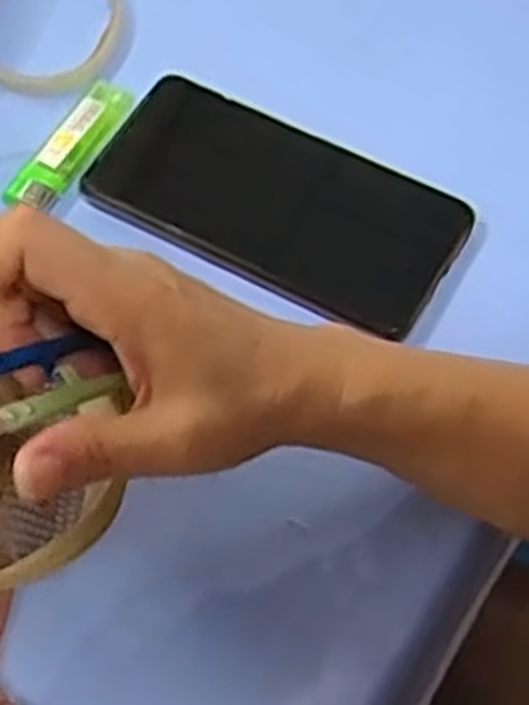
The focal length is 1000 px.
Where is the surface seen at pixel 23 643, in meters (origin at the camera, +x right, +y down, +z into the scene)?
(-0.090, 0.109, 0.373)

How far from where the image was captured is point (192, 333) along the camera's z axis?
308mm

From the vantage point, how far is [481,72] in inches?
21.47

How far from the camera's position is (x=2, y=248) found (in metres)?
0.292

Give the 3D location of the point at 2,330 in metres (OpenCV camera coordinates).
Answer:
(-0.083, -0.007, 0.324)

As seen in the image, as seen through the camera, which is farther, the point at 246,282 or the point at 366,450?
the point at 246,282

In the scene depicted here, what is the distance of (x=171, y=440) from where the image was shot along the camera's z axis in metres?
0.304

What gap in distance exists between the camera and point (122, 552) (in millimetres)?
386

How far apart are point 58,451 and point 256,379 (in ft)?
0.219

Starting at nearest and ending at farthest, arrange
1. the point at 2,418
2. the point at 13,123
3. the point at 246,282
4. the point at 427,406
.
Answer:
the point at 2,418 < the point at 427,406 < the point at 246,282 < the point at 13,123

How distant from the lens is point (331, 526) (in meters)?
0.390

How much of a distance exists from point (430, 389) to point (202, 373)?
0.084 meters

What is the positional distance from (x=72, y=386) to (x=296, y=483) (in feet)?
0.378

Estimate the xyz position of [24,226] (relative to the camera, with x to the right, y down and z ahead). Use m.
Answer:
(-0.068, -0.036, 0.292)

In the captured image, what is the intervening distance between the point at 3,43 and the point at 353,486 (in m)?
0.316

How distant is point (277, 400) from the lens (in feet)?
1.058

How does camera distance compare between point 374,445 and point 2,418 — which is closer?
point 2,418

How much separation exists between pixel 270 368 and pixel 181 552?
4.01 inches

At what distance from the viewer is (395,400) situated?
33.9cm

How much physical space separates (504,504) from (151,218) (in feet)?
0.679

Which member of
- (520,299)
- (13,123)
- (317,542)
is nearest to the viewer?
(317,542)

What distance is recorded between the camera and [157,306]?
0.993 ft

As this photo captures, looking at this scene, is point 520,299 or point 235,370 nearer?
point 235,370
